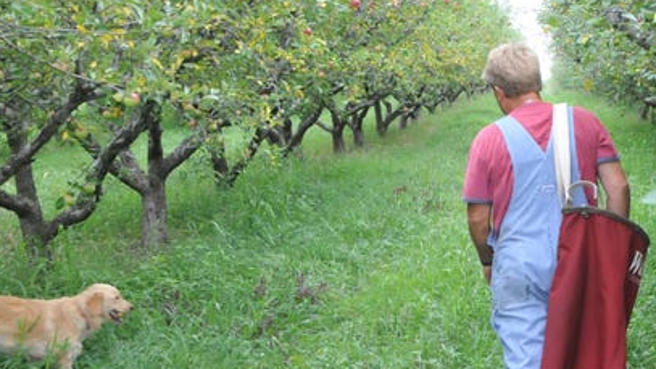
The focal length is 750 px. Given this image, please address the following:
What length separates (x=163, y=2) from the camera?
486cm

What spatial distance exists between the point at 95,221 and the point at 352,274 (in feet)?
12.0

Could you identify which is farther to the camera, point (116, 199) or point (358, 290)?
point (116, 199)

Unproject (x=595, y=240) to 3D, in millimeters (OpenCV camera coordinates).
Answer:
(1034, 219, 2830)

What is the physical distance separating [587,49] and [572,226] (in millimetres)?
3035

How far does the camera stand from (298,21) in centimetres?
712

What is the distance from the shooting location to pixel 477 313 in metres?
5.45

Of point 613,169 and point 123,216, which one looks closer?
point 613,169

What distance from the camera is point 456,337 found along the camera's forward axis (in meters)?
5.15

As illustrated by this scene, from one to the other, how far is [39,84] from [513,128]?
11.7ft

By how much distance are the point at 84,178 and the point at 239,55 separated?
1.73 meters

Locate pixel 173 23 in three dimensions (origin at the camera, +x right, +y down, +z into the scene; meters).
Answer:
(-0.87, -0.91, 4.29)

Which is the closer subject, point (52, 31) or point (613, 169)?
point (613, 169)

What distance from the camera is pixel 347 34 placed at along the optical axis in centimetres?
1178

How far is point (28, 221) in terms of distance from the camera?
668 centimetres

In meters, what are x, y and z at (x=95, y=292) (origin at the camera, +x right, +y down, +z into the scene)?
(-1.52, 0.71, 5.11)

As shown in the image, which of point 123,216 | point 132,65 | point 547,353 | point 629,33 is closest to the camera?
point 547,353

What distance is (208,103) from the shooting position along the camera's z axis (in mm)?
5805

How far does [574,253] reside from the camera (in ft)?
9.27

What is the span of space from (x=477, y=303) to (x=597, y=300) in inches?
110

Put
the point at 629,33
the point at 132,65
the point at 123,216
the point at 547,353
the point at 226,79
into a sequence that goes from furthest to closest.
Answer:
1. the point at 123,216
2. the point at 226,79
3. the point at 132,65
4. the point at 629,33
5. the point at 547,353

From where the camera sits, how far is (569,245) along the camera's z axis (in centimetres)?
284

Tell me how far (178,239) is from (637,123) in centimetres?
1560
